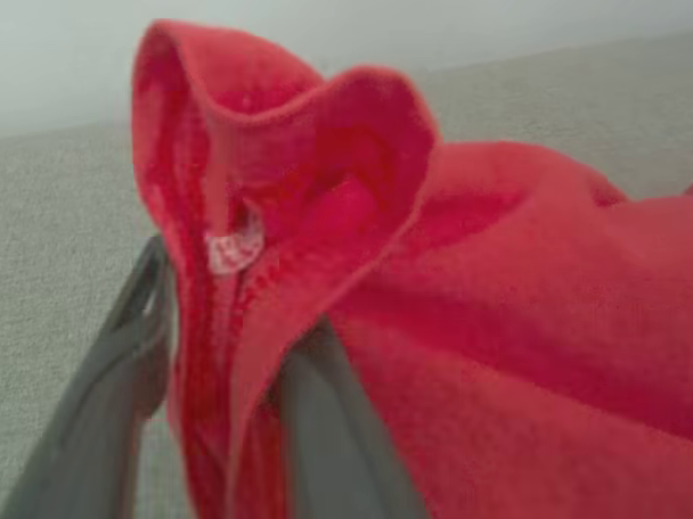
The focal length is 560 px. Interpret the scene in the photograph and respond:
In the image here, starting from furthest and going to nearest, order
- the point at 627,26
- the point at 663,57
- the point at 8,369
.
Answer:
the point at 627,26 > the point at 663,57 > the point at 8,369

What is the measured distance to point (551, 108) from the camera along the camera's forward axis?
0.995ft

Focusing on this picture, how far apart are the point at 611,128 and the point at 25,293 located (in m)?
0.276

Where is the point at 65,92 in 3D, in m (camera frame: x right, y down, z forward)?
(-0.219, -0.133, 0.393)

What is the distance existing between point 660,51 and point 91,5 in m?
0.363

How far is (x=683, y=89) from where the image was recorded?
0.323m

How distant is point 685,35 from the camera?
0.377 meters

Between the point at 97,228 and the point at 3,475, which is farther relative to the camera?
the point at 97,228

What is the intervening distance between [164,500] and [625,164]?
9.19 inches

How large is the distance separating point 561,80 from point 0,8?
36.3 cm

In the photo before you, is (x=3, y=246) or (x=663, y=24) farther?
(x=663, y=24)

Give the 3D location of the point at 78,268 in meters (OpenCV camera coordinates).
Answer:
(-0.106, 0.004, 0.204)

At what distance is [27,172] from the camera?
0.249m

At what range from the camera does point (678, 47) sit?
14.28 inches

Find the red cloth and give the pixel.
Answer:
[561,368]

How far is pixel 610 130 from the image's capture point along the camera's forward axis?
0.290 metres

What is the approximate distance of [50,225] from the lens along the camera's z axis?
0.220m

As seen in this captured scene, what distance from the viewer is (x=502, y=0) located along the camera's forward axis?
0.469 m
